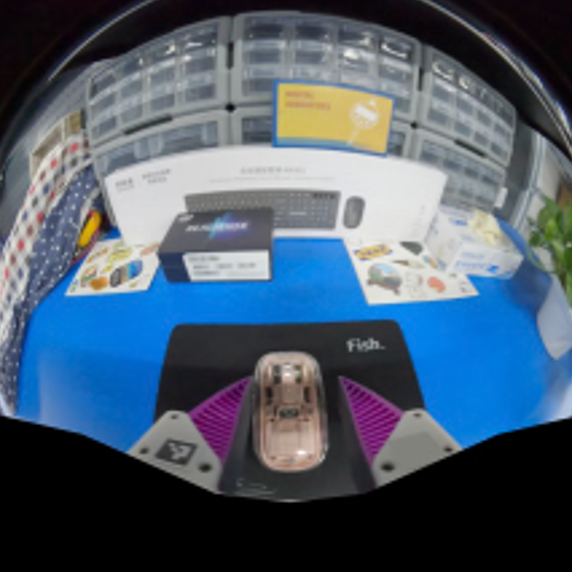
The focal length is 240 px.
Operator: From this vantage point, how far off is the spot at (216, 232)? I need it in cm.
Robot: 28.2 cm
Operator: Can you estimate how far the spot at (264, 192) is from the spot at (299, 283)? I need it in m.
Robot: 0.133 m
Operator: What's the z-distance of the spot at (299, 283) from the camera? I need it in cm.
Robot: 29.7 cm
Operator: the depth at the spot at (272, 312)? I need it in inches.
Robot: 10.4 in
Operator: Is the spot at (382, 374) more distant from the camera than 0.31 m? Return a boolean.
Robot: False
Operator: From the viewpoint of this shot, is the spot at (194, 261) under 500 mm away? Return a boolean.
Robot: True
